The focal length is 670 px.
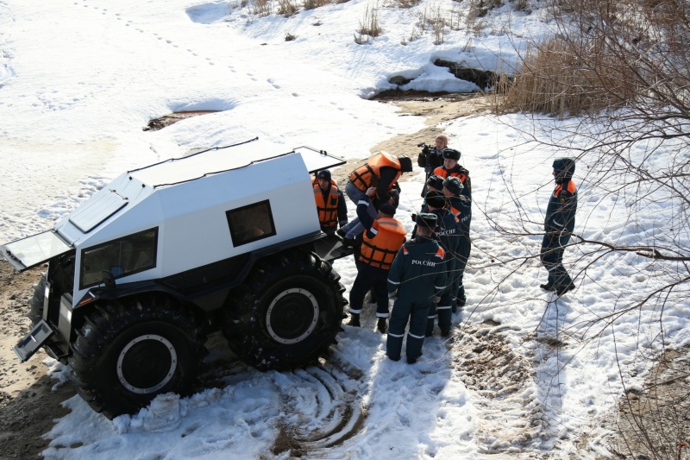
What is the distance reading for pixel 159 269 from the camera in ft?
20.8

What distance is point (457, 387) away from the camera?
22.0ft

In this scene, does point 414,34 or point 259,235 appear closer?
point 259,235

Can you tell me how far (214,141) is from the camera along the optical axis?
14469 mm

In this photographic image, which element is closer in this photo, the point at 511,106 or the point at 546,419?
the point at 546,419

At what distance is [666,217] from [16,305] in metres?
8.78

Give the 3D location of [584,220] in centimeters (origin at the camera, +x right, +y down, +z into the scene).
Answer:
(342, -14, 955)

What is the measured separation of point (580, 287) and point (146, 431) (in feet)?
16.9

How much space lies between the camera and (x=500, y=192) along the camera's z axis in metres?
10.8

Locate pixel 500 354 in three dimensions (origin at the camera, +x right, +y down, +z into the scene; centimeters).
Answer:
(167, 133, 717)

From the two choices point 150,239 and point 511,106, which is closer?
point 150,239

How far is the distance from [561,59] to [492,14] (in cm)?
1402

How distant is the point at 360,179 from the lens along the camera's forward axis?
8336mm

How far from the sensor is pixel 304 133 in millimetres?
14836

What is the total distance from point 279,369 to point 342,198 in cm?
242

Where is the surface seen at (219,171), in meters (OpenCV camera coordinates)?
(-1.27, -0.59, 6.74)

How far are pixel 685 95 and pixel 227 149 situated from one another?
4.66m

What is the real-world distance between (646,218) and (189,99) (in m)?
11.7

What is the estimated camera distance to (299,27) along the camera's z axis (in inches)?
867

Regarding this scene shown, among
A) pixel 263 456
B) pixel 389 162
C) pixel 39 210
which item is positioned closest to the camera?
pixel 263 456

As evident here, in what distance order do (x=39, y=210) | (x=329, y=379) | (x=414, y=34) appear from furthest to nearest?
(x=414, y=34) > (x=39, y=210) > (x=329, y=379)

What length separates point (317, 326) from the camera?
708 centimetres

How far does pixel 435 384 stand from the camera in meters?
6.78
